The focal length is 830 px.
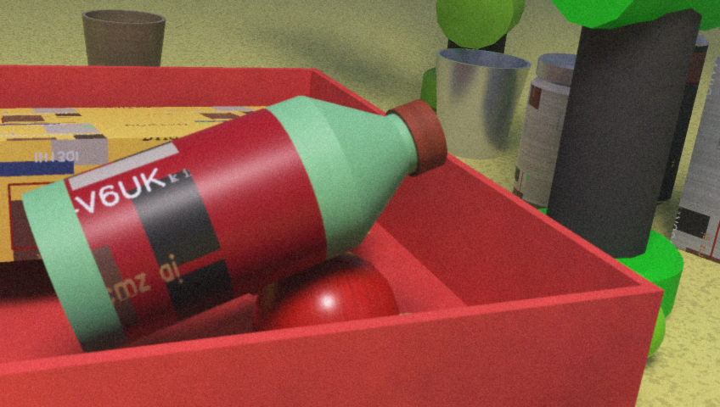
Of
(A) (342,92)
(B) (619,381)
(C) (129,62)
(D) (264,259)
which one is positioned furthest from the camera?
(C) (129,62)

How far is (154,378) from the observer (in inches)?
9.98

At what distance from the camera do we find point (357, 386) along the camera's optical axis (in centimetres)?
28.6

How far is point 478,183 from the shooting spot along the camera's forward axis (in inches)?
17.43

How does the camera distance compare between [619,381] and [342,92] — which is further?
[342,92]

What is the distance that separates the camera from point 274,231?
11.70 inches

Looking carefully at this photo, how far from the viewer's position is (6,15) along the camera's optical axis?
1164 mm

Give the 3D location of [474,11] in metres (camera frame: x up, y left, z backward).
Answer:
(0.195, -0.116, -0.840)

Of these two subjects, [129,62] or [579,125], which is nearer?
[579,125]

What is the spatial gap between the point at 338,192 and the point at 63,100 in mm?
363

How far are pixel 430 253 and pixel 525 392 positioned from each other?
7.15 inches

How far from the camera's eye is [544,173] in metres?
0.611

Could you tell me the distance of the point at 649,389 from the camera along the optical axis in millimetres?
402

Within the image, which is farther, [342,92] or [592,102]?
[342,92]

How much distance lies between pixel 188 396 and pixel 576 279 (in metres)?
0.190

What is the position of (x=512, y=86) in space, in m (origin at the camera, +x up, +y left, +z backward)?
(0.101, -0.130, -0.709)

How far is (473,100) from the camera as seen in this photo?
0.710 meters

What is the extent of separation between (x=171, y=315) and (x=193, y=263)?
0.078 ft

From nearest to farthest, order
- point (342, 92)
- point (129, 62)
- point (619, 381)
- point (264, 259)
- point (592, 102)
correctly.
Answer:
point (264, 259) < point (619, 381) < point (592, 102) < point (342, 92) < point (129, 62)

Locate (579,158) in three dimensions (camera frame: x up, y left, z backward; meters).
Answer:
(0.024, -0.120, -0.453)

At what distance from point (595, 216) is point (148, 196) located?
10.37 inches

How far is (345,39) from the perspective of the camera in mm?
1256

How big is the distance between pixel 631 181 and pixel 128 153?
0.858 feet
